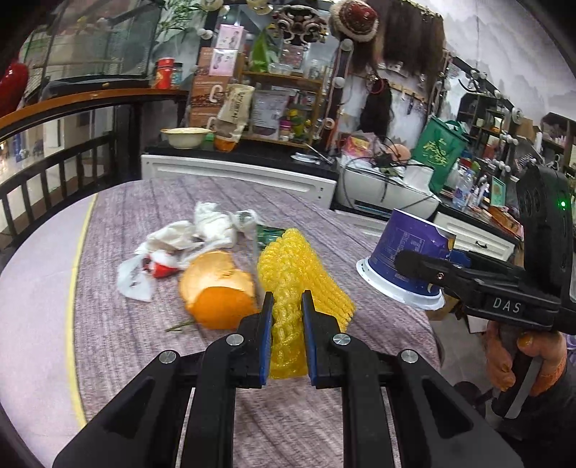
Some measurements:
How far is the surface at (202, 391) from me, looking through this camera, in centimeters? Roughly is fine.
The camera is 5 cm from the surface at (202, 391).
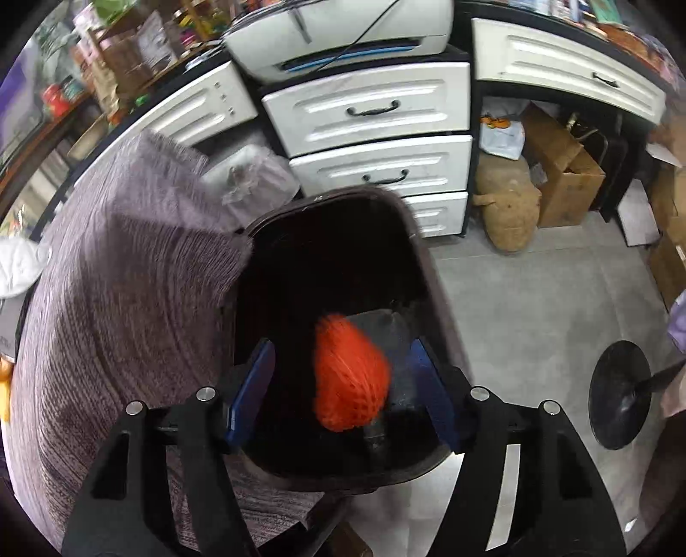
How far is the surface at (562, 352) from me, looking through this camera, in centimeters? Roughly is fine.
The camera is 56 cm from the surface at (562, 352).
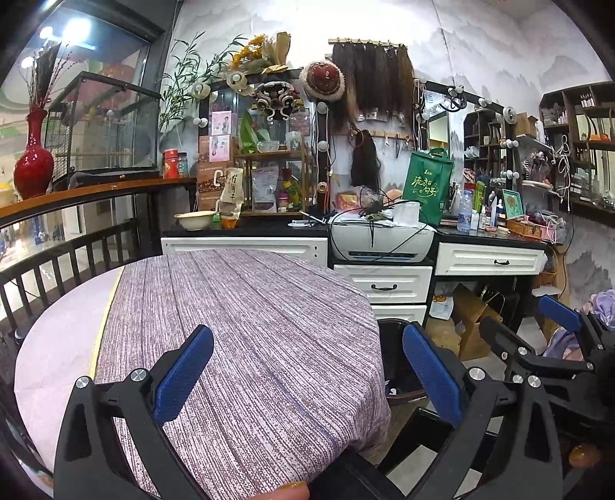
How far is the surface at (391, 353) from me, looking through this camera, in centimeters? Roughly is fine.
The camera is 67 cm from the surface at (391, 353).
